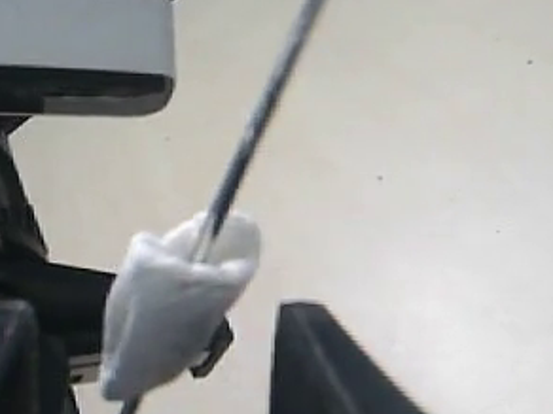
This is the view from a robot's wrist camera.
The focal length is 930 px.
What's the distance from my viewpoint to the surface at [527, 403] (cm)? 41.0 centimetres
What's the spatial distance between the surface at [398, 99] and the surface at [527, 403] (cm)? 23.5 centimetres
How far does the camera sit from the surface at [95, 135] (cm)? 79.2 centimetres
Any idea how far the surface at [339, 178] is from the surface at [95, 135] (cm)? 29.6 centimetres
